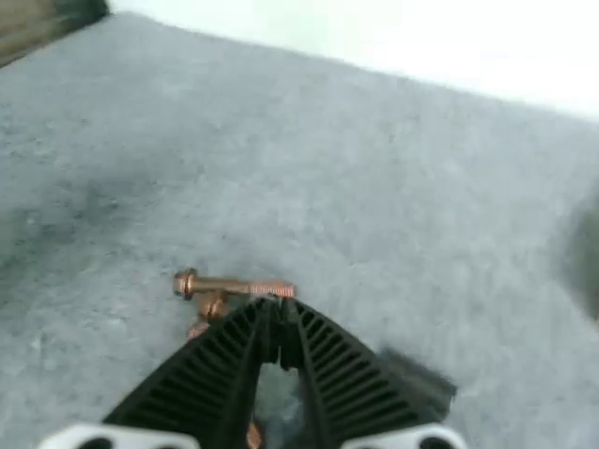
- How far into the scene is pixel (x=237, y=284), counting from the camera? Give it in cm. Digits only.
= 25.2
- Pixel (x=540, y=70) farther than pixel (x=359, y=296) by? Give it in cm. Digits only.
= 11.4
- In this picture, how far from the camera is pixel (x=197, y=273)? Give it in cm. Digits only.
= 26.9
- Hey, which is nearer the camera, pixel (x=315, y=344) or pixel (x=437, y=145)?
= pixel (x=315, y=344)
